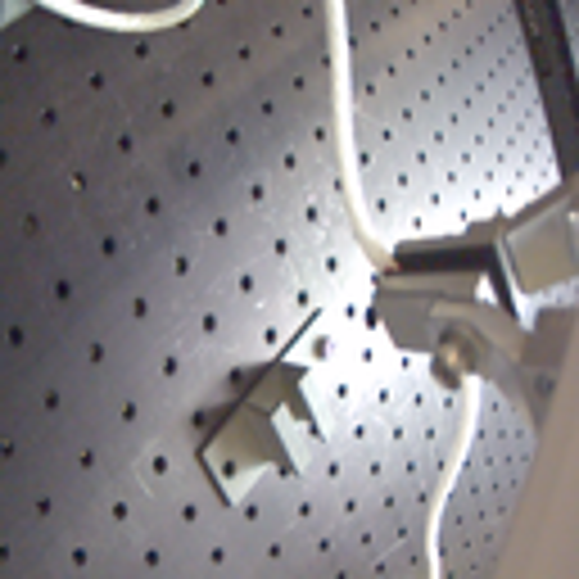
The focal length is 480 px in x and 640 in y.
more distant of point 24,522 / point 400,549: point 400,549
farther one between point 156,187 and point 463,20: point 463,20
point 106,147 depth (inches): 7.5
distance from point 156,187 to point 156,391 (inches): 2.7
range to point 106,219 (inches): 7.6
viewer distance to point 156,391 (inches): 8.1
